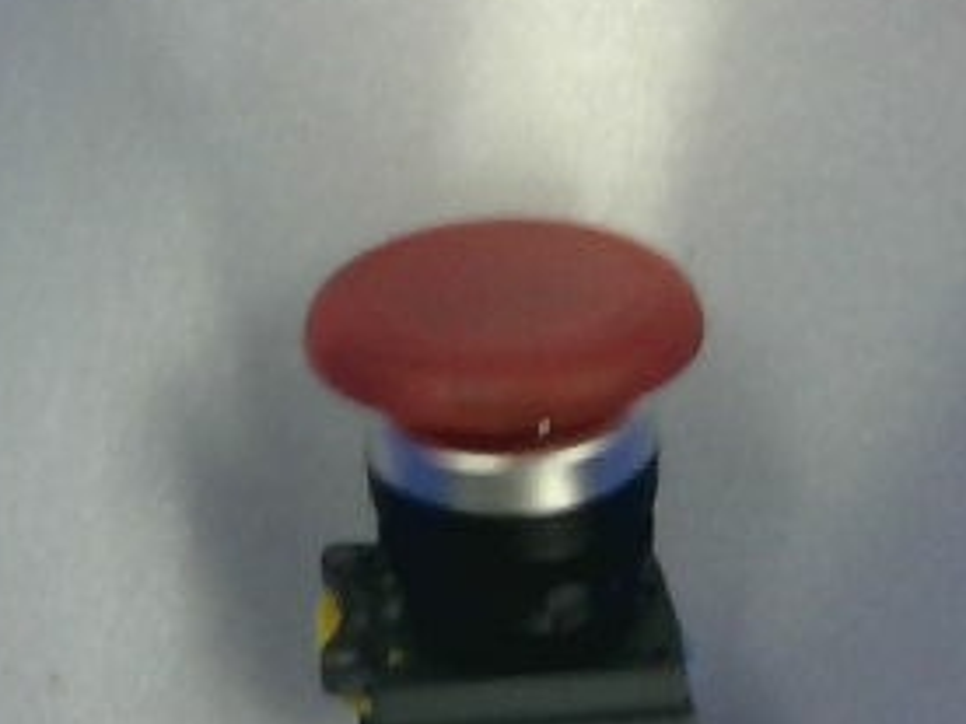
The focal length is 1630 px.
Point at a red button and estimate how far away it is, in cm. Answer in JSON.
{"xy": [491, 334], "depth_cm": 15.8}
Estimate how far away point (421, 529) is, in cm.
15.9
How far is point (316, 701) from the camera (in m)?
0.197
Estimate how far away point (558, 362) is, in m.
0.154
